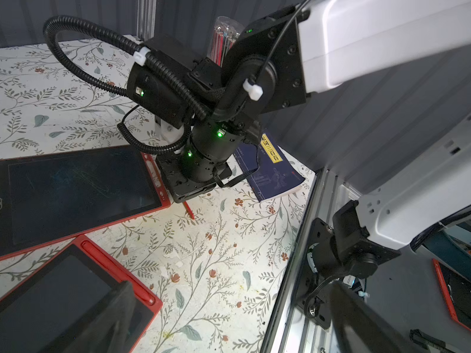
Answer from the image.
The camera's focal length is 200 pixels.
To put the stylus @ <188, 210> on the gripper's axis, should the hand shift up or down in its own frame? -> Down
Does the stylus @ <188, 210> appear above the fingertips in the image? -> Yep
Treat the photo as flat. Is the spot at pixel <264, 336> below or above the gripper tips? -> Below
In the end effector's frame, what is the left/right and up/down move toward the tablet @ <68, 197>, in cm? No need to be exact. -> 24 centimeters to the left, 7 centimeters down
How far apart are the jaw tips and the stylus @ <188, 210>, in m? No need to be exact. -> Roughly 0.27 meters
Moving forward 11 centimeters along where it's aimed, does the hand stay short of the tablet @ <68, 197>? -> Yep
